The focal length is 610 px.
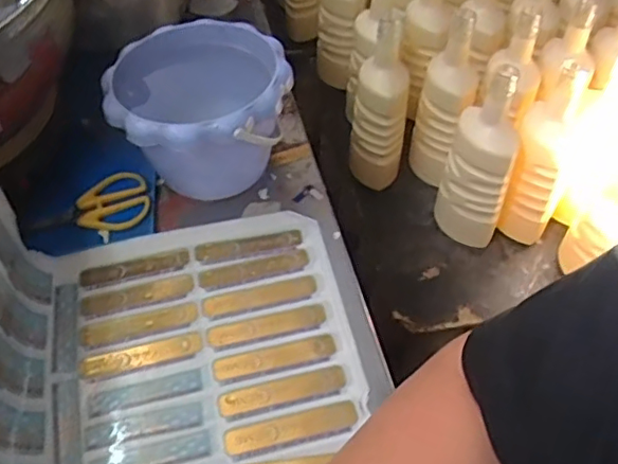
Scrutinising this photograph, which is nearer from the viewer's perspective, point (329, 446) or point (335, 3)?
point (329, 446)

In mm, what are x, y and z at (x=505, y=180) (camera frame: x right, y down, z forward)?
(240, -63, 747)

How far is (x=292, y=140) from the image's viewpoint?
62.5 cm

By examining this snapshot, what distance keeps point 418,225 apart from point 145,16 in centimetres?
45.3

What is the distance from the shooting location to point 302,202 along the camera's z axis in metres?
0.57

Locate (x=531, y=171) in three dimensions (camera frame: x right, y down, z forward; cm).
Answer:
(27.6, -7.5, 75.8)

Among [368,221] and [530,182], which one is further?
[368,221]

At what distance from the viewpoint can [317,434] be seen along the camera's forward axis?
429 mm

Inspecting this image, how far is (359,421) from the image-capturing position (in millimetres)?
434

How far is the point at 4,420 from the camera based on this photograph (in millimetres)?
412

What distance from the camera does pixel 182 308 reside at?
1.652 feet

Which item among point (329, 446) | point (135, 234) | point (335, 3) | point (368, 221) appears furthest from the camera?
point (335, 3)

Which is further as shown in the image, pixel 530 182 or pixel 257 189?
pixel 530 182

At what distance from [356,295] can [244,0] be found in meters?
0.47

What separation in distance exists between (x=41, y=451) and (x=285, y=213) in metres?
0.27

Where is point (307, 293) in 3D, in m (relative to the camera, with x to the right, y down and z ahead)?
(-0.001, 0.051, 0.504)

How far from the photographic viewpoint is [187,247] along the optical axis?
1.767 feet

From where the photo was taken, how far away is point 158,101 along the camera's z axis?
25.46 inches

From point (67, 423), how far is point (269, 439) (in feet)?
0.49

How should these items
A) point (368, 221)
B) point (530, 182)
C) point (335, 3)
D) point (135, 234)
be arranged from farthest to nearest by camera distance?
point (335, 3) > point (368, 221) > point (530, 182) > point (135, 234)

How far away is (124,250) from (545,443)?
0.38m

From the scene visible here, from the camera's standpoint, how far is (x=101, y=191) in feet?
1.85

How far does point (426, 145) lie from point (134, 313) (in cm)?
53.3
